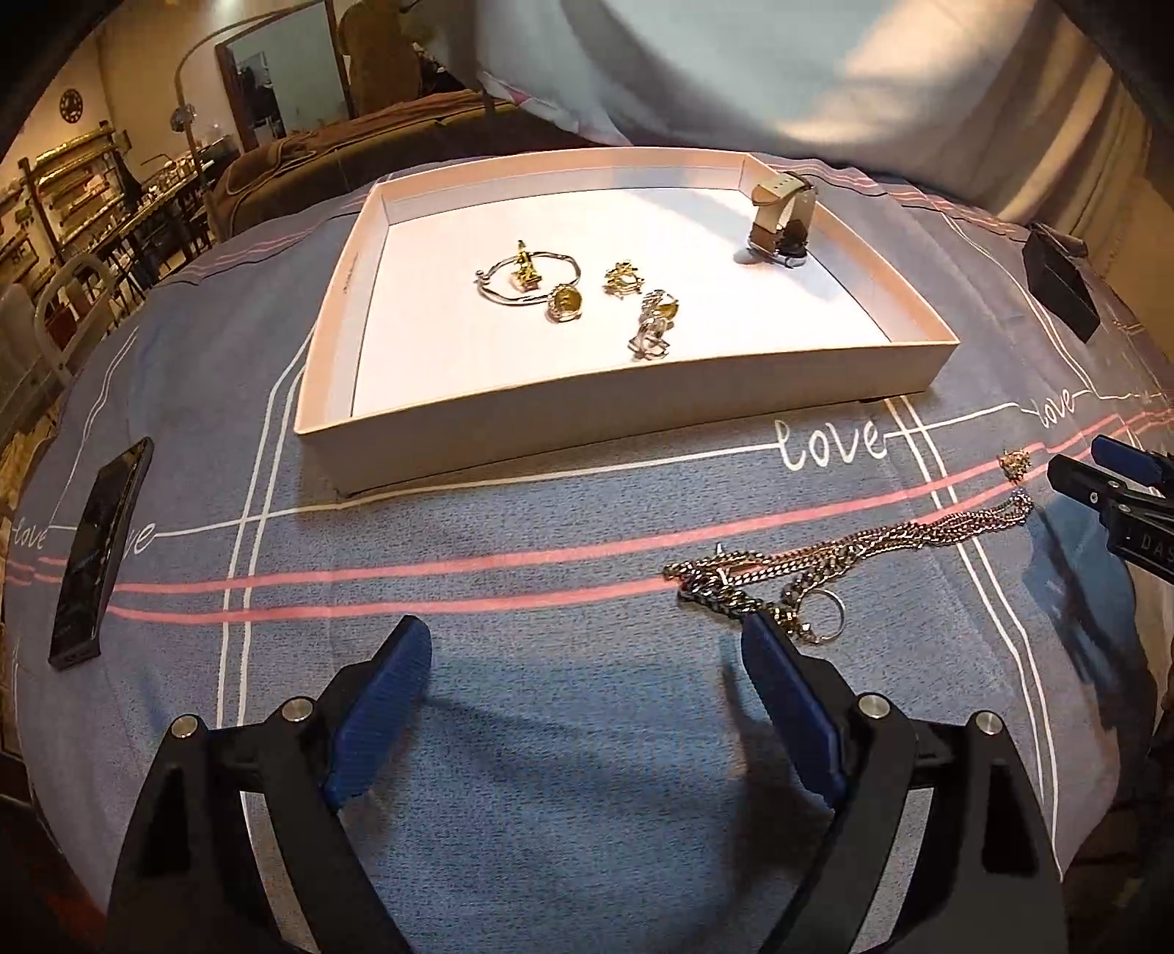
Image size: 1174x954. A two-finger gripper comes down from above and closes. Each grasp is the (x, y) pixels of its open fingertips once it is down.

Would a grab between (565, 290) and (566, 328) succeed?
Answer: Yes

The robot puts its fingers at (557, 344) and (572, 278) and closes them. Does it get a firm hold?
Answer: Yes

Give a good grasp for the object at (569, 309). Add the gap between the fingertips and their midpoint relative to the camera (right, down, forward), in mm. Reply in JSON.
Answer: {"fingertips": [[521, 311], [610, 306]], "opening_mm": 43, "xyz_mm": [-10, -90, 205]}

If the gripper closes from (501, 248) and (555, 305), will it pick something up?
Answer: No

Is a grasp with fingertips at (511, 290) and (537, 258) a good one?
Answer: No

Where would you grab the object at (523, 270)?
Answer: [[492, 280], [556, 267]]

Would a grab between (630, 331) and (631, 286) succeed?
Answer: No

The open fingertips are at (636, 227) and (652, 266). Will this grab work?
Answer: No

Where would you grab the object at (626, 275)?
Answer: [[613, 261], [632, 313]]

